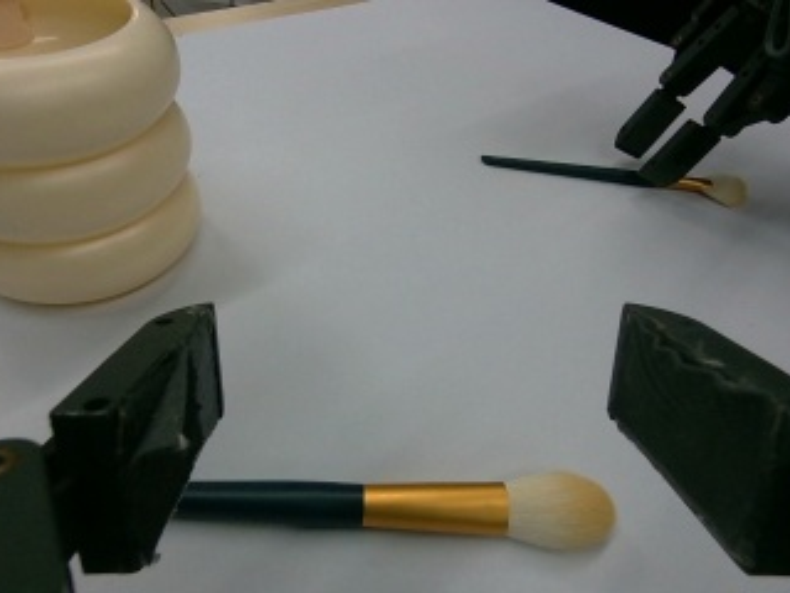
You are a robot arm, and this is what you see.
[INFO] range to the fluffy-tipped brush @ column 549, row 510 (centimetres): 16.6
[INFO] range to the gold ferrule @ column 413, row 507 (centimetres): 16.5
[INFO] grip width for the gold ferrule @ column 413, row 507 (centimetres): 1.3
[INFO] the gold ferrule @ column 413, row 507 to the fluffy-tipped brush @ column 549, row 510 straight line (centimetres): 4.2
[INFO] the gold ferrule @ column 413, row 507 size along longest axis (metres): 0.045
